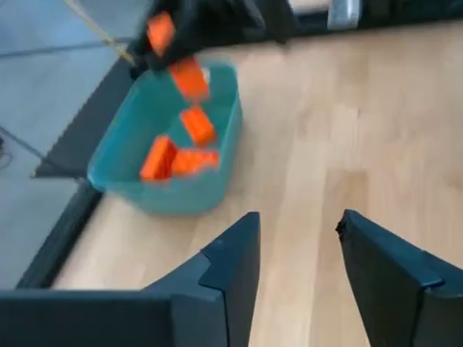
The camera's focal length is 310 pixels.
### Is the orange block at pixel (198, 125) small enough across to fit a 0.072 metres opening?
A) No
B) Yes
B

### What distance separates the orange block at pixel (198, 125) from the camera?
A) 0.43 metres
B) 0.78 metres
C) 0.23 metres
A

